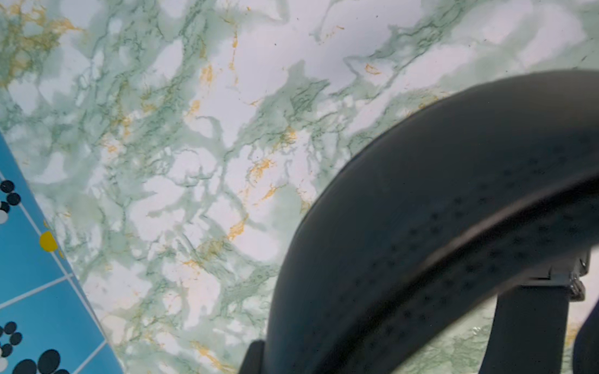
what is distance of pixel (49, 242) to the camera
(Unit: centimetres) Around 48.5 cm
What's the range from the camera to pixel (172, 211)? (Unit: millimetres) Around 371 mm
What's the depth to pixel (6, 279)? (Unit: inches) Around 17.4 in
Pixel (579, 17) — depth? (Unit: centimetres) Around 22.2 cm
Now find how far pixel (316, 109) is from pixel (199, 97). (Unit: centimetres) Around 10.8 cm
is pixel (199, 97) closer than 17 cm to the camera No
